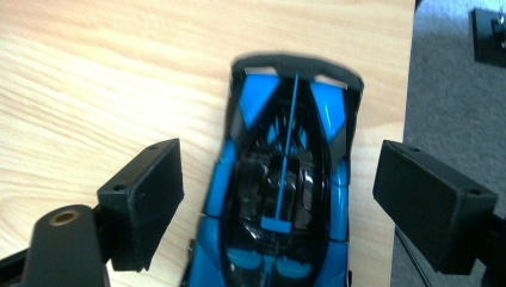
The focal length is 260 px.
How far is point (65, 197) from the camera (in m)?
0.137
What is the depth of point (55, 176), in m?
0.142
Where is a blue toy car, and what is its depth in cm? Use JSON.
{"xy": [271, 242], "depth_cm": 10.3}
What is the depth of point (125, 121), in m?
0.157
